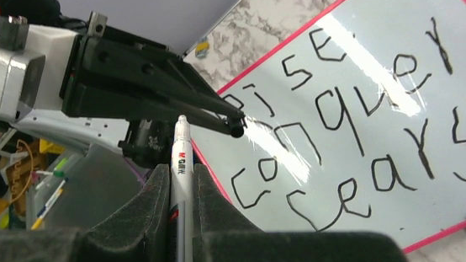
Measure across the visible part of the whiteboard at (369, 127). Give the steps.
True size ≈ 27.5 cm
Edges: (298, 32), (449, 232)
Size in pixels = √((449 - 298)² + (232 - 32)²) = 251 px
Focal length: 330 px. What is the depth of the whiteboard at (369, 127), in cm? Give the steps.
Distance from the camera = focal length × true size / size in pixels = 330 × 27.5 / 251 = 36.2 cm
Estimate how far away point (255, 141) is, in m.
0.425
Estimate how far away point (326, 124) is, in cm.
39.2
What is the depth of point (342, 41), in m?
0.382
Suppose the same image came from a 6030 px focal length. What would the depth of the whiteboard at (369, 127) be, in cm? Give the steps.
Distance from the camera = focal length × true size / size in pixels = 6030 × 27.5 / 251 = 660.7 cm
